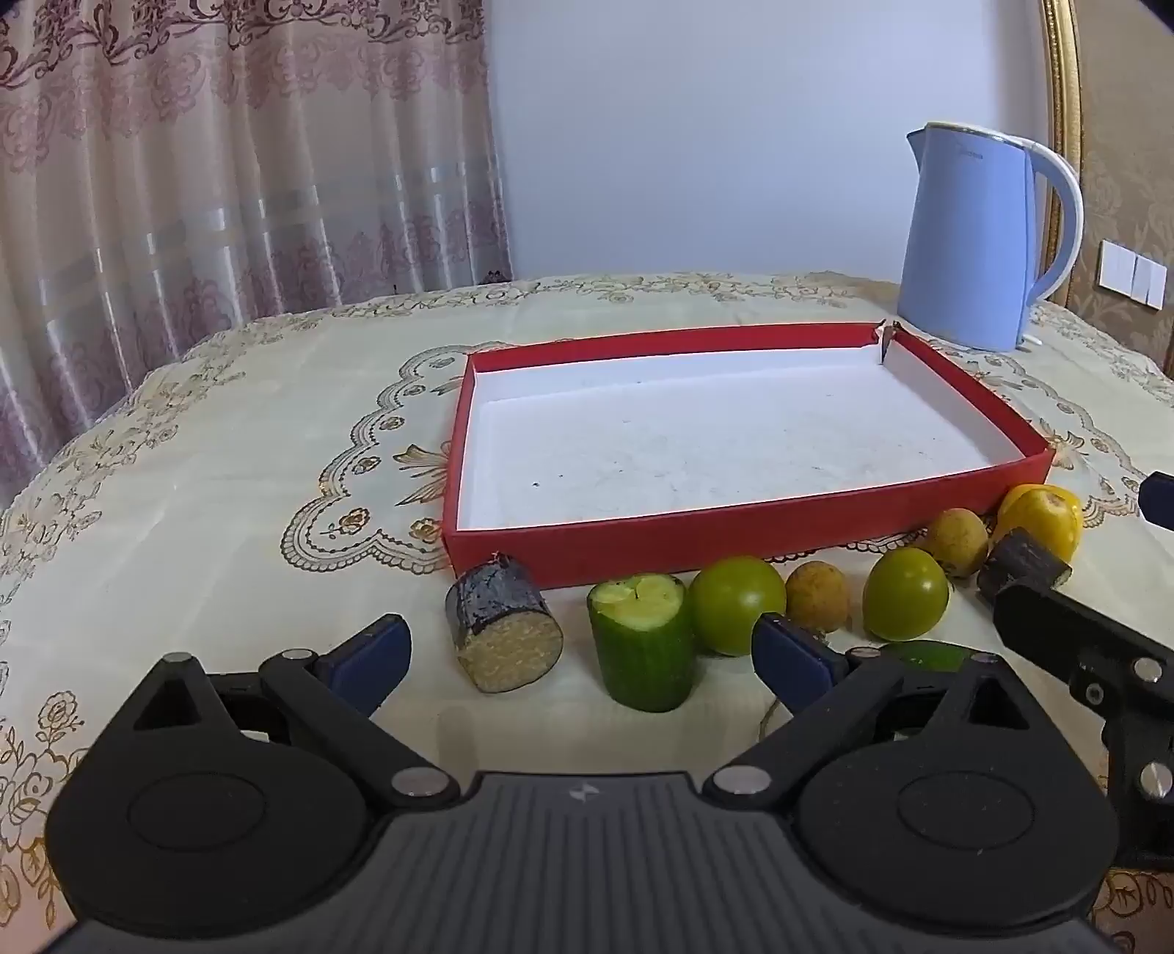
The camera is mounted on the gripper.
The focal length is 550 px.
For a two-finger grasp, how wide is the cucumber slice near (642, 630) (cm)?
Answer: 3.0 cm
Depth reading at the blue kettle near (972, 286) (cm)?
Answer: 41.7 cm
Roughly how long would you say the cucumber slice near (642, 630) is (cm)?
Answer: 4.5 cm
Is the red cardboard tray near (666, 452) farther from the camera than the cucumber slice near (642, 630), or is it the other way around?
Answer: the red cardboard tray
